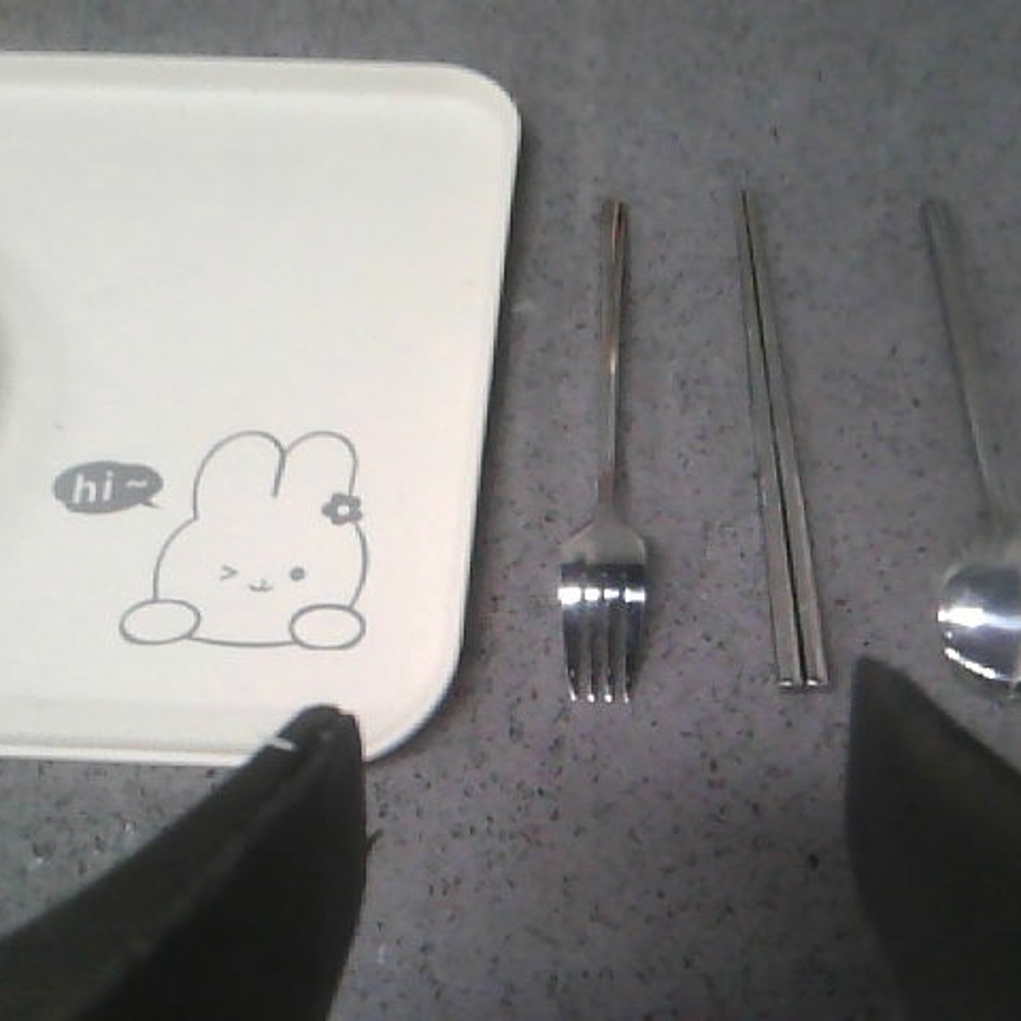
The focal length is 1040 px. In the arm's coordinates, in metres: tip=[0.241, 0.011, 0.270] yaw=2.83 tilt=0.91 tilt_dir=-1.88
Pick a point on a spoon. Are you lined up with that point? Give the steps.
Spoon: at (1007, 605)
Going straight down, the gripper lands at: (624, 965)
Error right in the image ≈ 0.109 m
Error up in the image ≈ 0.090 m
Image right, in the arm's axes = (cos(yaw), sin(yaw)) = (cos(2.83), sin(2.83)) = (-0.952, 0.307)
Image up, in the arm's axes = (-sin(yaw), cos(yaw)) = (-0.307, -0.952)
Move = error right × image right + error up × image up = 0.109 × (-0.952, 0.307) + 0.090 × (-0.307, -0.952) = (-0.131, -0.052) m
New position = tip + move = (0.241, 0.011) + (-0.131, -0.052) = (0.110, -0.041) m
Distance to move = √((-0.131)² + (-0.052)²) = 0.141 m
Lined up (within 0.02 m)? 0.141 ≥ 0.02, so no
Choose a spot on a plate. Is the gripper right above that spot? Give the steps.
Plate: at (218, 271)
Going straight down, the gripper lands at: (624, 965)
Error right in the image ≈ -0.132 m
Error up in the image ≈ 0.216 m
Image right, in the arm's axes = (cos(yaw), sin(yaw)) = (cos(2.83), sin(2.83)) = (-0.952, 0.307)
Image up, in the arm's axes = (-sin(yaw), cos(yaw)) = (-0.307, -0.952)
Move = error right × image right + error up × image up = -0.132 × (-0.952, 0.307) + 0.216 × (-0.307, -0.952) = (0.059, -0.246) m
New position = tip + move = (0.241, 0.011) + (0.059, -0.246) = (0.300, -0.235) m
Distance to move = √(0.059² + (-0.246)²) = 0.253 m
Lined up (within 0.02 m)? 0.253 ≥ 0.02, so no
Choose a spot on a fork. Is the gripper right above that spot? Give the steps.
Fork: at (600, 590)
Going straight down, the gripper lands at: (624, 965)
Error right in the image ≈ -0.005 m
Error up in the image ≈ 0.096 m
Image right, in the arm's axes = (cos(yaw), sin(yaw)) = (cos(2.83), sin(2.83)) = (-0.952, 0.307)
Image up, in the arm's axes = (-sin(yaw), cos(yaw)) = (-0.307, -0.952)
Move = error right × image right + error up × image up = -0.005 × (-0.952, 0.307) + 0.096 × (-0.307, -0.952) = (-0.025, -0.093) m
New position = tip + move = (0.241, 0.011) + (-0.025, -0.093) = (0.216, -0.082) m
Distance to move = √((-0.025)² + (-0.093)²) = 0.096 m
Lined up (within 0.02 m)? 0.096 ≥ 0.02, so no
